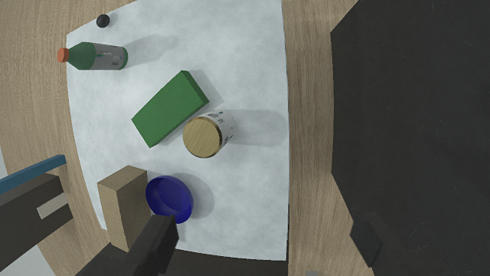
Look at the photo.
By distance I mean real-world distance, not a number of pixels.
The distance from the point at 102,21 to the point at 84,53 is 167 mm.
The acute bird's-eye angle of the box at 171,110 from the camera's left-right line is 36 deg.
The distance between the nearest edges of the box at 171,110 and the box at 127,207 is 87 mm.
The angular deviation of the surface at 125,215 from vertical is 0 deg.
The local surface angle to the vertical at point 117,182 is 0 deg.
